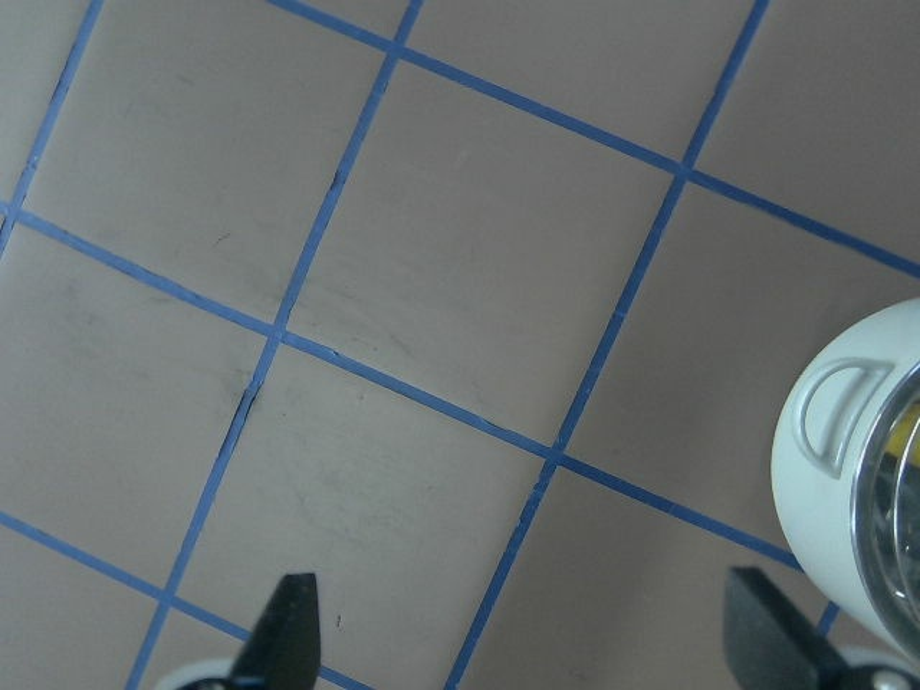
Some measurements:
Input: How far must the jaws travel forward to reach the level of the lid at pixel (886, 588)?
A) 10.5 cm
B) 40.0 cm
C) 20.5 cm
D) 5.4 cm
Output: C
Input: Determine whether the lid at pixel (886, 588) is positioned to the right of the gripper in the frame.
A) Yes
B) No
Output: A
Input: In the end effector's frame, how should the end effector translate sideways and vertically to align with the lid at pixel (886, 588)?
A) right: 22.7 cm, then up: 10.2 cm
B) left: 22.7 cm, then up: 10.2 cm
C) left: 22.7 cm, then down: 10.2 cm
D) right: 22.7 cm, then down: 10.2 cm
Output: D
